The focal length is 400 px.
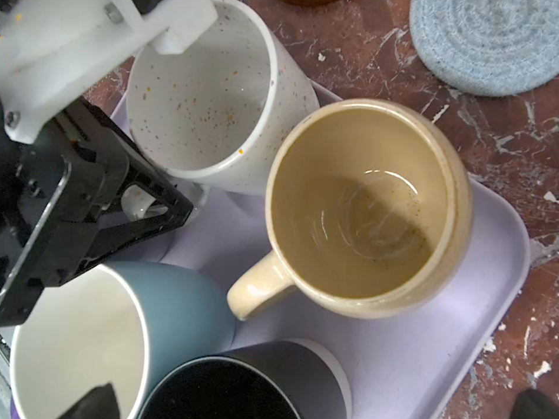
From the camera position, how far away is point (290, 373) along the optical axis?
0.181 metres

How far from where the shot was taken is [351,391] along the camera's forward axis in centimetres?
25.1

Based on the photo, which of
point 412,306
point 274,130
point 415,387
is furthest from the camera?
point 415,387

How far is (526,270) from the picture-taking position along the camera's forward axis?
0.210 meters

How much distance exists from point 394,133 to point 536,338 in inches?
5.49

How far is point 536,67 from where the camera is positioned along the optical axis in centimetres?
22.3

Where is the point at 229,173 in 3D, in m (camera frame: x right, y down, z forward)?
(-0.024, -0.017, 0.195)

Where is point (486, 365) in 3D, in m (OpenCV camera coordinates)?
(0.120, 0.084, 0.227)

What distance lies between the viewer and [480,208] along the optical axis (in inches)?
8.99

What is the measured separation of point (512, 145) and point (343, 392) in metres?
0.169

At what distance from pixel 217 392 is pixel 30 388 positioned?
89mm

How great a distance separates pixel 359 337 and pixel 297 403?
3.98 inches

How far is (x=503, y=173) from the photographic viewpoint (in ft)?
0.761

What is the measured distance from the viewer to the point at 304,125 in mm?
181

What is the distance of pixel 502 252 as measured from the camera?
22.3 centimetres

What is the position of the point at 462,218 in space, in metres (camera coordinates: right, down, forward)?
(0.076, 0.003, 0.160)

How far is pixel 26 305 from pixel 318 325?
164mm

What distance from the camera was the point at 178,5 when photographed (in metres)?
0.151

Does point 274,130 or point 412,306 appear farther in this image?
point 274,130

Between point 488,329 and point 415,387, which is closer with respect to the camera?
point 488,329

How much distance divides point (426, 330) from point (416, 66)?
159 mm

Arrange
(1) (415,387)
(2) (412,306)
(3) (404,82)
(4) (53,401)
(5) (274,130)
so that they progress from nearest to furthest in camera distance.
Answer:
(2) (412,306) < (5) (274,130) < (4) (53,401) < (1) (415,387) < (3) (404,82)
